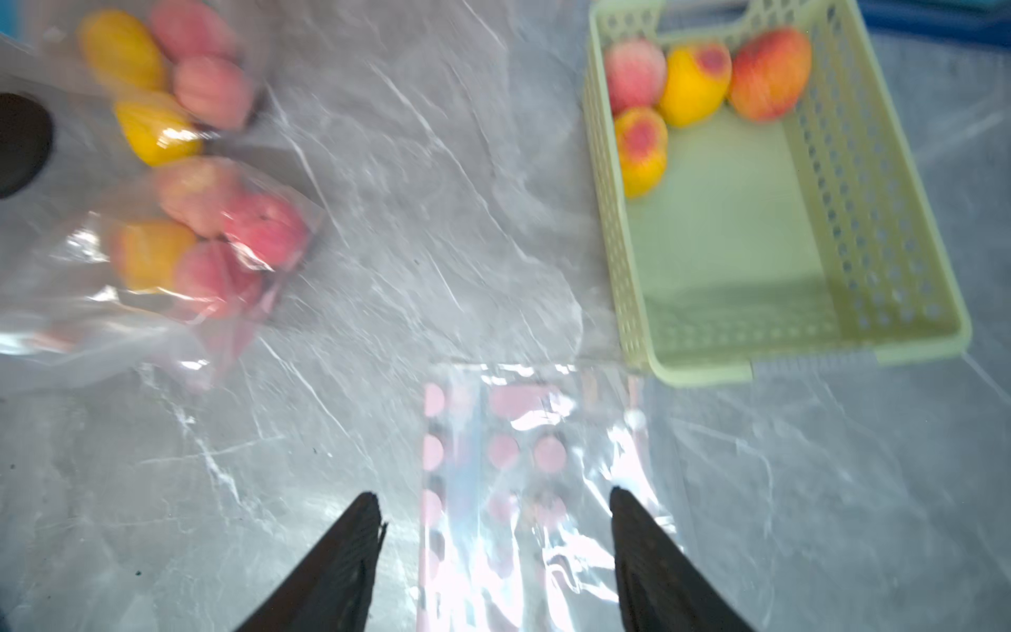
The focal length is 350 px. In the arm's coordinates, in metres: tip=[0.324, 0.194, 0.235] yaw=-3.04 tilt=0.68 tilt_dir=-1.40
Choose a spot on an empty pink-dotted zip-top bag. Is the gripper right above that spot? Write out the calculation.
Empty pink-dotted zip-top bag: at (525, 448)
Where the gripper would land: (510, 429)
Gap right in the picture ≈ 0.013 m
Gap up in the picture ≈ -0.014 m
Picture right, in the arm's axes = (cos(yaw), sin(yaw)) = (cos(-3.04), sin(-3.04)) = (-0.995, -0.101)
Picture up, in the arm's axes = (-sin(yaw), cos(yaw)) = (0.101, -0.995)
Move = gap right · picture right + gap up · picture up = 0.013 · (-0.995, -0.101) + (-0.014) · (0.101, -0.995) = (-0.014, 0.013) m
New position = tip + move = (0.324, 0.194) + (-0.014, 0.013) = (0.310, 0.207) m
Distance to move = √((-0.014)² + 0.013²) = 0.019 m
Lined up (within 0.02 m)? 0.019 < 0.02, so yes
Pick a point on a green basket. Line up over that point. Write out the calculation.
Green basket: at (820, 328)
Where the gripper would land: (510, 429)
Gap right in the picture ≈ 0.273 m
Gap up in the picture ≈ 0.083 m
Picture right, in the arm's axes = (cos(yaw), sin(yaw)) = (cos(-3.04), sin(-3.04)) = (-0.995, -0.101)
Picture up, in the arm's axes = (-sin(yaw), cos(yaw)) = (0.101, -0.995)
Move = gap right · picture right + gap up · picture up = 0.273 · (-0.995, -0.101) + 0.083 · (0.101, -0.995) = (-0.263, -0.110) m
New position = tip + move = (0.324, 0.194) + (-0.263, -0.110) = (0.061, 0.084) m
Distance to move = √((-0.263)² + (-0.110)²) = 0.285 m
Lined up already (within 0.02 m)? 0.285 ≥ 0.02, so no
